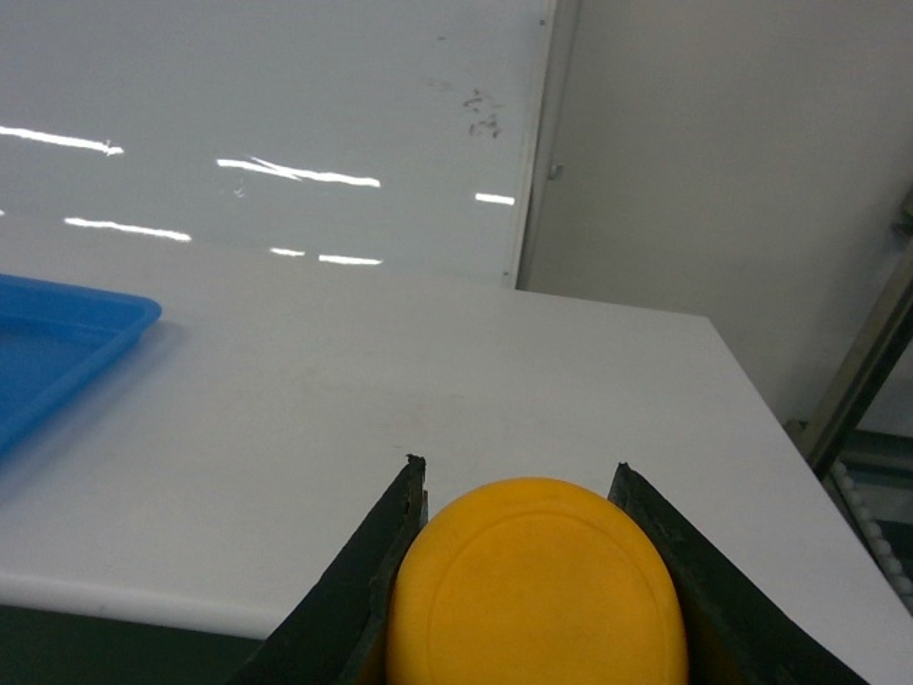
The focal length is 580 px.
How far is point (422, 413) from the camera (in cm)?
49.9
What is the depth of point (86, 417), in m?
0.434
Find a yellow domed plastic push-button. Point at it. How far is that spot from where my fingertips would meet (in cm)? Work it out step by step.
Where the fingertips would meet: pixel (519, 488), depth ≈ 10.1 cm
Yellow domed plastic push-button: pixel (531, 584), depth ≈ 7.0 cm
Ahead = object depth − fingertip depth = 7.0 − 10.1 = -3.1 cm
Right of the fingertips ≈ -0.1 cm
Down from the fingertips ≈ 0.5 cm
Straight-line distance = √(ahead² + right² + down²) = √((-3.1)² + (-0.1)² + 0.5²) = 3.1 cm
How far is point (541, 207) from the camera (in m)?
0.751
